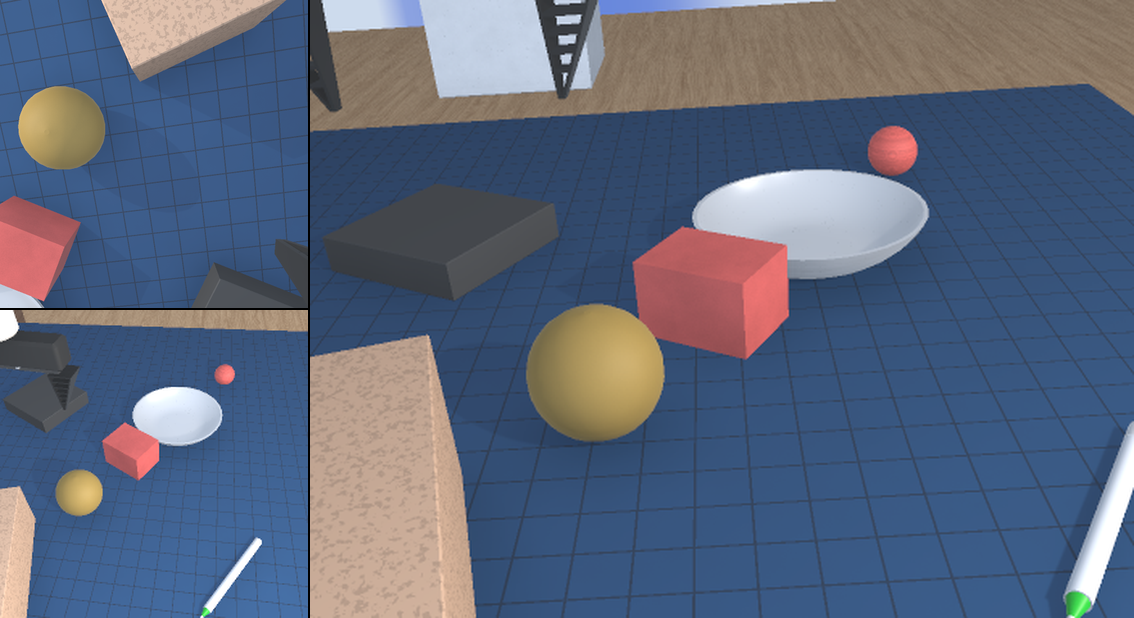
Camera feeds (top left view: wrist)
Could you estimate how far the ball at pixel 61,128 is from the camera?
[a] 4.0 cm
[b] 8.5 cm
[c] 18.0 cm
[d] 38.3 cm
c
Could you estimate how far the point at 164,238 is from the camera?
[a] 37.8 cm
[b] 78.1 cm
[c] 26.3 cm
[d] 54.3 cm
c
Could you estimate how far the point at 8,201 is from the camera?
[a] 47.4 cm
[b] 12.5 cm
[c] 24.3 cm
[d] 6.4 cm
c
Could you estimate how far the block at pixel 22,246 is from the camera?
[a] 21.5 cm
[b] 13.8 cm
a
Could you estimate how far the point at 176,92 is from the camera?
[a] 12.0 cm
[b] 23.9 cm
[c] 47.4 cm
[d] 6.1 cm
b
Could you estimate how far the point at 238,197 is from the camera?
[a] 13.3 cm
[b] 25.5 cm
b
